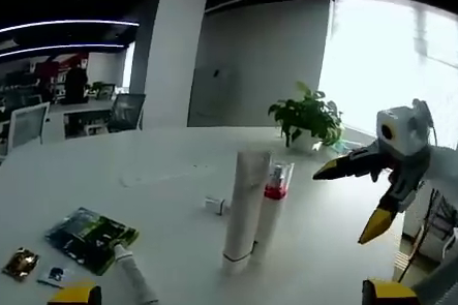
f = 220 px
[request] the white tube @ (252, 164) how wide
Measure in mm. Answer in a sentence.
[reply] The white tube @ (252, 164) is approximately 35 millimeters in width.
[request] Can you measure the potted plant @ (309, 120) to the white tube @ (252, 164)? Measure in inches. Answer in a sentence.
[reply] Between the potted plant @ (309, 120) and the white tube @ (252, 164), the distance is 34.2 inches.
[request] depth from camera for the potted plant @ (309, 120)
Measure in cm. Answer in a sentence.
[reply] In camera coordinates, the potted plant @ (309, 120) has a depth of 97.5 centimeters.
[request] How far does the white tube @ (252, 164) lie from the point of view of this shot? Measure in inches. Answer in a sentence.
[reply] The white tube @ (252, 164) appears at a camera distance of 9.2 inches.
